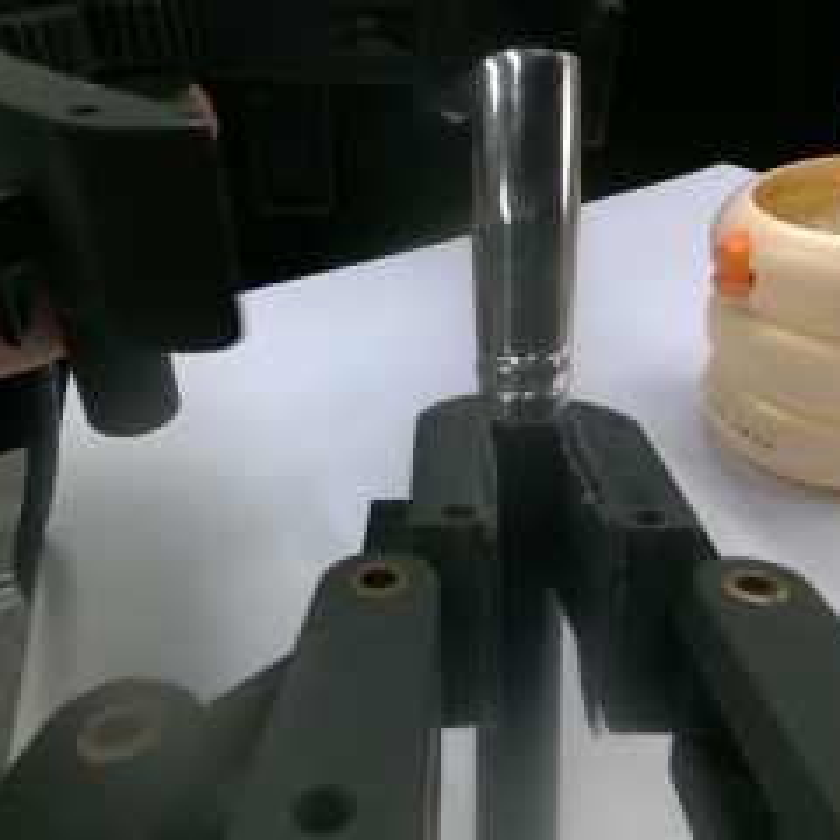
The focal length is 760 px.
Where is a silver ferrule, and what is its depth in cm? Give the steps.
Position in the image: (523, 131)
Edge pixels: (526, 50), (526, 418)
Apparent size = 418 − 50 = 368 px
True size ≈ 3.9 cm
Distance = focal length × true size ÷ apparent size = 760 × 3.9 ÷ 368 = 8.1 cm
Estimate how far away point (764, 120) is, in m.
0.98
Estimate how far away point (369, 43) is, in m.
0.15
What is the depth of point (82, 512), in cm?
34.1
